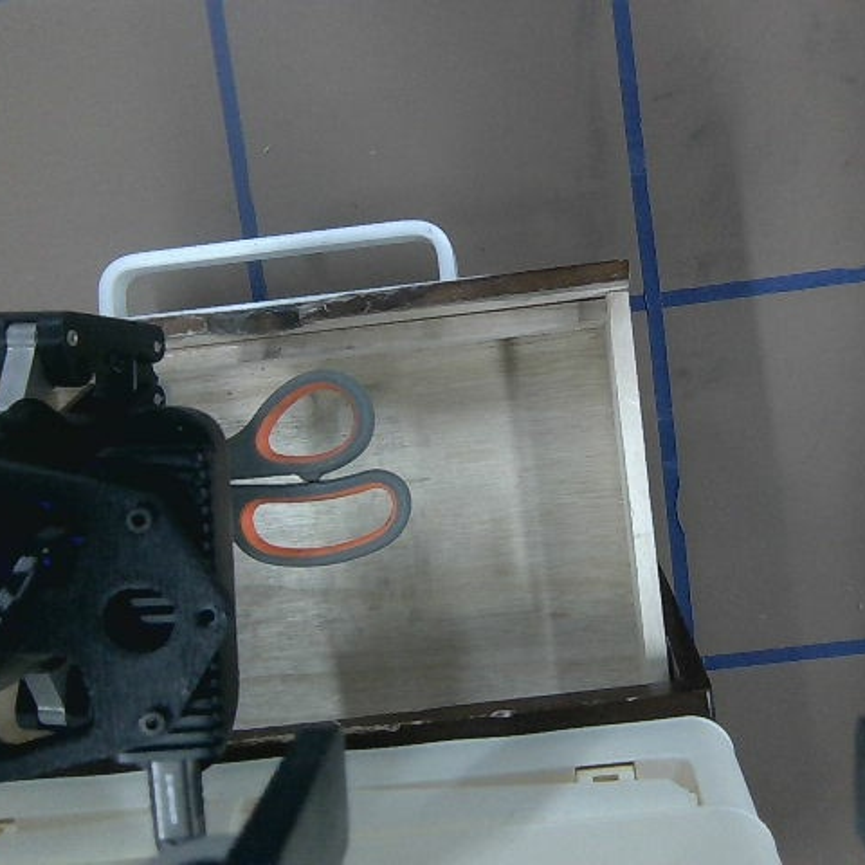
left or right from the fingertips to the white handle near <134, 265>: left
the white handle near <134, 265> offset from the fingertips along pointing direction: 24.6 centimetres
